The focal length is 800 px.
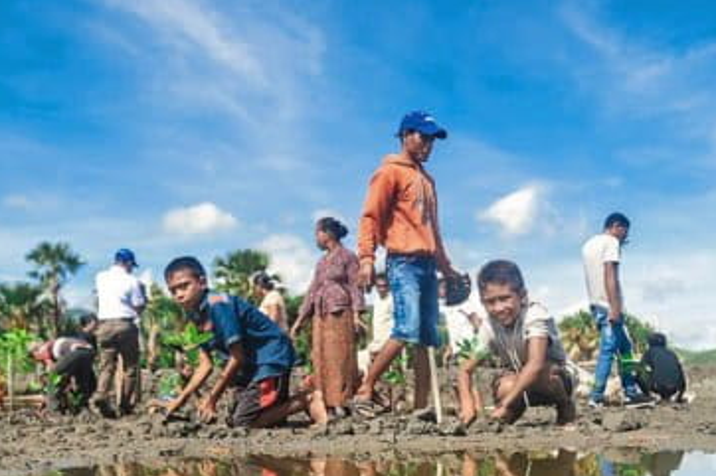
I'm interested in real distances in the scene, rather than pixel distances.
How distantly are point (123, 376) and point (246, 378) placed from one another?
3.31 meters

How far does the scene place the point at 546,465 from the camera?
3.78 metres

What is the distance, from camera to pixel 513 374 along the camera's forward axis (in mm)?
5726

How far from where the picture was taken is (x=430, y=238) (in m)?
5.72

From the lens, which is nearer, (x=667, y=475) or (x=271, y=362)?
(x=667, y=475)

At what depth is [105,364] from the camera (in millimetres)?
8934

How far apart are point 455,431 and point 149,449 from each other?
80.3 inches

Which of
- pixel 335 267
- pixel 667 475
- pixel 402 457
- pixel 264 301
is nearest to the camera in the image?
pixel 667 475

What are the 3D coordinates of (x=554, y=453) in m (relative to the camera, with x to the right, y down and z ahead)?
(1.09, 1.20, 4.26)

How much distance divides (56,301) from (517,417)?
5583cm

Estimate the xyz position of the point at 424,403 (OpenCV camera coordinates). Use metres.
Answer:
(0.55, 1.37, 6.42)

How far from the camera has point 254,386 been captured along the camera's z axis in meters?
6.38

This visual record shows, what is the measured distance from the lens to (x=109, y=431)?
6.74m

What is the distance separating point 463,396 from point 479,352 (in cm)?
38

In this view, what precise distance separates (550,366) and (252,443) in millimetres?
2135

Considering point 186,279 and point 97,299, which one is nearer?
point 186,279

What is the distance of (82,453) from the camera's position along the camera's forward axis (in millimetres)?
5406

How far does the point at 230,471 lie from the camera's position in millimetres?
4140

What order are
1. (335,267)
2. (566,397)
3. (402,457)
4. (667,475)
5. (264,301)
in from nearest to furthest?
(667,475) → (402,457) → (566,397) → (335,267) → (264,301)

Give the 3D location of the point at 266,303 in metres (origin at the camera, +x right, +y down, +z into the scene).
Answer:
(-0.95, 0.71, 8.53)

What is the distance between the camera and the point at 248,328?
6.49m

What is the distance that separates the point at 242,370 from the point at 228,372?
33 centimetres

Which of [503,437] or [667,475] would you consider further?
[503,437]
